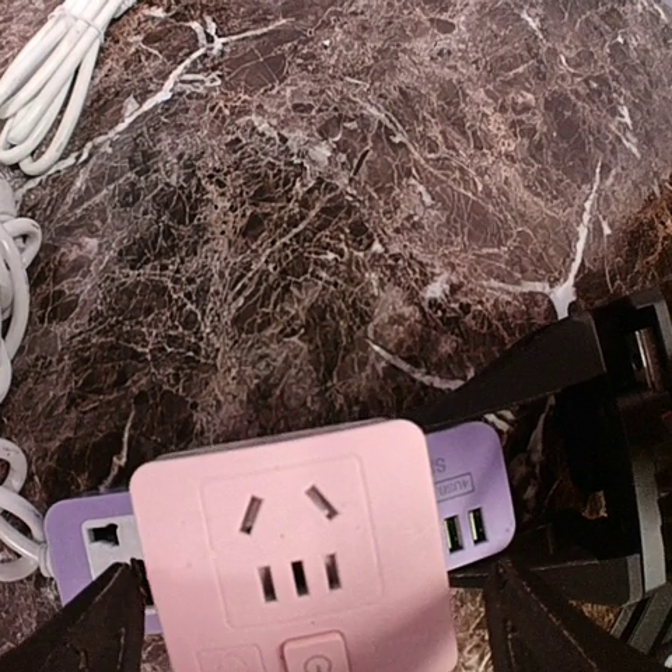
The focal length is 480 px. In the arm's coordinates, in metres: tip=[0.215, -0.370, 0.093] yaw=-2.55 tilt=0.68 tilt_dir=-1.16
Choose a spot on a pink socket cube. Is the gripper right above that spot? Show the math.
Pink socket cube: at (294, 559)
Going straight down, the gripper lands at: (320, 592)
Gap right in the picture ≈ -0.006 m
Gap up in the picture ≈ 0.010 m
Picture right, in the arm's axes = (cos(yaw), sin(yaw)) = (cos(-2.55), sin(-2.55)) = (-0.830, -0.558)
Picture up, in the arm's axes = (-sin(yaw), cos(yaw)) = (0.558, -0.830)
Move = gap right × picture right + gap up × picture up = -0.006 × (-0.830, -0.558) + 0.010 × (0.558, -0.830) = (0.011, -0.005) m
Target = tip + move = (0.215, -0.370) + (0.011, -0.005) = (0.226, -0.375) m
Length of the move = √(0.011² + (-0.005)²) = 0.012 m
Lined up (within 0.02 m)? 0.012 < 0.02, so yes
